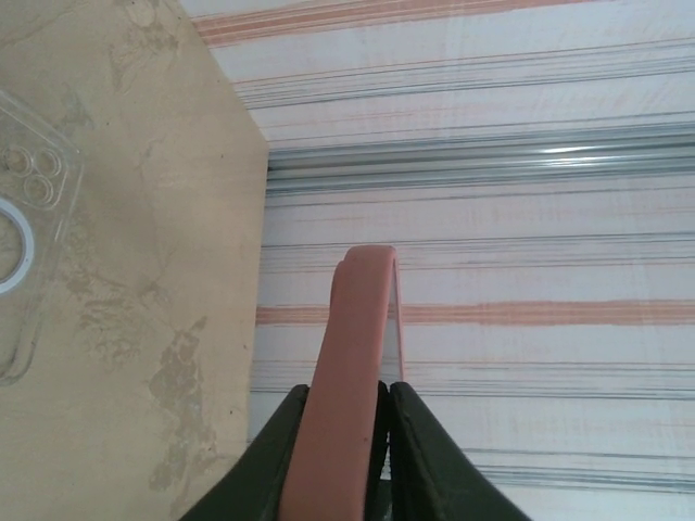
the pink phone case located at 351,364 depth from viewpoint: 8.0cm
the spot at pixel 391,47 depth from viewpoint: 49.7cm
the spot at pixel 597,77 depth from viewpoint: 53.3cm
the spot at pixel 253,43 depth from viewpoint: 49.4cm
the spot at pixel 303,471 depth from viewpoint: 6.5cm
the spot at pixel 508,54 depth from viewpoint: 50.2cm
